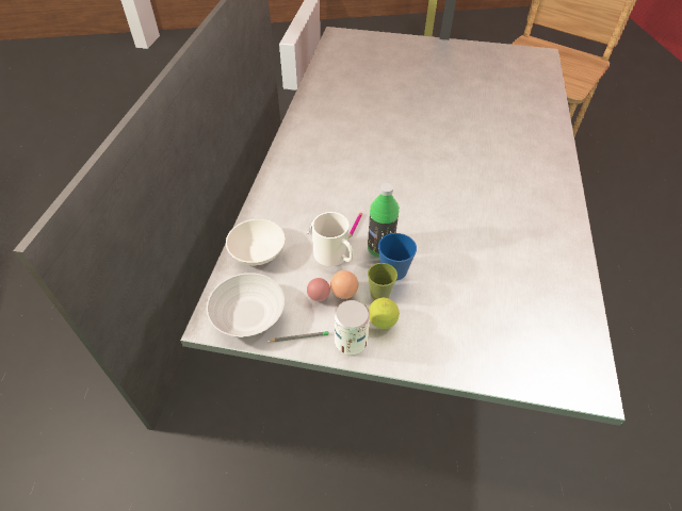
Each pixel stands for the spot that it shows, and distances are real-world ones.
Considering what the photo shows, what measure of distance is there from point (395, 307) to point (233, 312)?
375 mm

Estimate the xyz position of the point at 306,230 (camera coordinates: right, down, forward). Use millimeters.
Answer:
(-93, -67, 1336)

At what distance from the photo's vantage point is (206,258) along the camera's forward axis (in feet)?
6.03

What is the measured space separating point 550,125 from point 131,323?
4.745 ft

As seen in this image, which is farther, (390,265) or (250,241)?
(250,241)

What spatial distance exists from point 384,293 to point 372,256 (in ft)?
0.51

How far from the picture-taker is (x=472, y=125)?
165.3 cm

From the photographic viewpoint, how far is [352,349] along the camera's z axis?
1072mm

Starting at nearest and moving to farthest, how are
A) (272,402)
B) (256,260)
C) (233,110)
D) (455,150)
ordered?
(256,260)
(455,150)
(272,402)
(233,110)

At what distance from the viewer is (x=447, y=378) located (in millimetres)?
1058

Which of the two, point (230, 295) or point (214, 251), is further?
point (214, 251)

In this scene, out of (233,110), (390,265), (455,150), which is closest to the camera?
(390,265)

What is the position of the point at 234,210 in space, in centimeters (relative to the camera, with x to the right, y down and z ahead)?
(-44.0, -18.8, 206.5)

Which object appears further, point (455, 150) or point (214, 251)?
point (214, 251)

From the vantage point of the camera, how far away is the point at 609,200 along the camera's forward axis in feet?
7.69

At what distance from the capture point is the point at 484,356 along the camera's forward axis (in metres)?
1.09

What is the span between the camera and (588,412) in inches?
39.82

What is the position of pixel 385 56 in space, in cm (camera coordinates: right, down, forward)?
(17.2, -77.5, 194.3)

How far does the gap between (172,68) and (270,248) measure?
0.59 metres

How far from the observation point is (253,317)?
1150 millimetres

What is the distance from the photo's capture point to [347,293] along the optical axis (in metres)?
1.15

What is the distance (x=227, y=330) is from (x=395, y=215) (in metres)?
0.47

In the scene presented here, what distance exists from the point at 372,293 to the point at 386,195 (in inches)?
9.07
